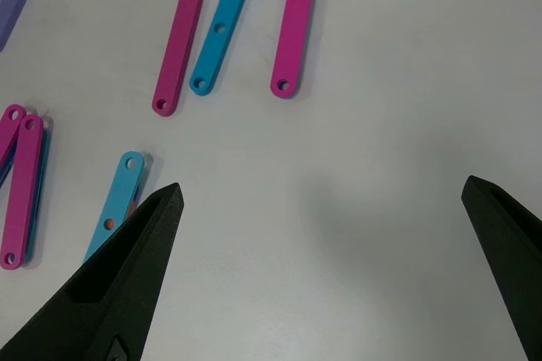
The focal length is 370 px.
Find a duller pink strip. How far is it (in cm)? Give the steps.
Position in the image: (24, 178)
Edges: (11, 269), (33, 115)
Size in the image = sqrt((33 - 11)^2 + (269 - 115)^2) = 156 px
Physical size: about 12.8 cm
Distance from the camera = focal length * physical size / size in the image = 370 * 12.8 / 156 = 30.4 cm
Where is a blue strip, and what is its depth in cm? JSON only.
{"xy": [209, 63], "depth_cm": 29.3}
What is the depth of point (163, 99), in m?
0.294
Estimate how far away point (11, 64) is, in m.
0.333
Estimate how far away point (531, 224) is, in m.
0.093
